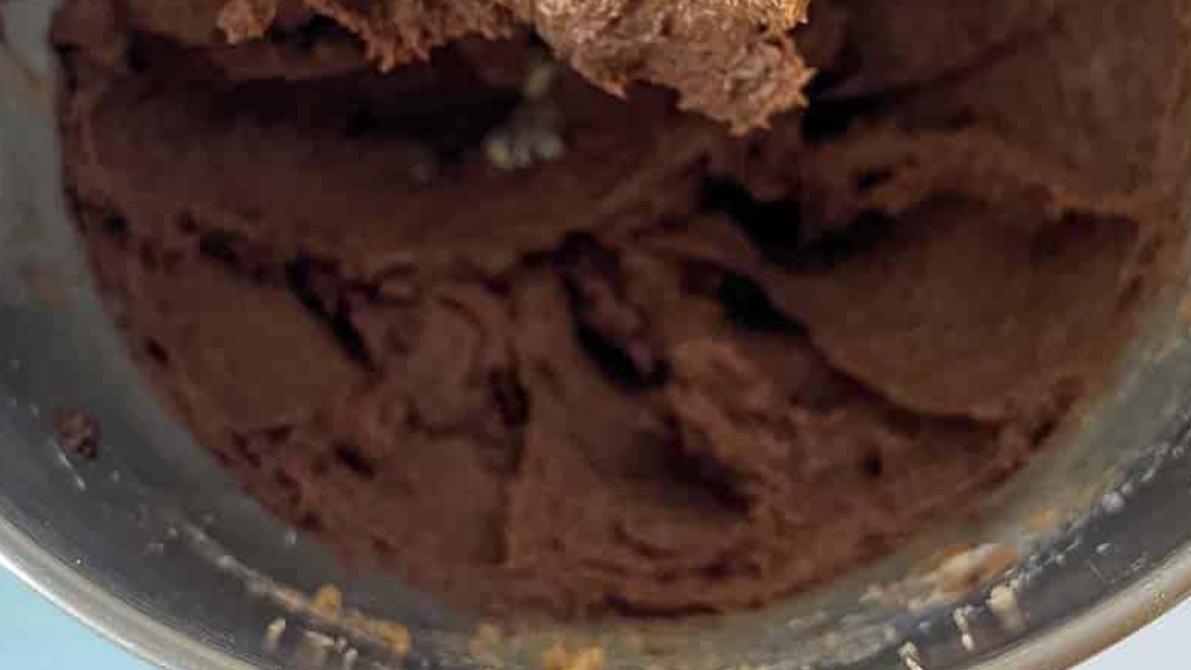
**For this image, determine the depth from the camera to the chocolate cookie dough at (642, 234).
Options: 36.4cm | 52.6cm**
36.4cm

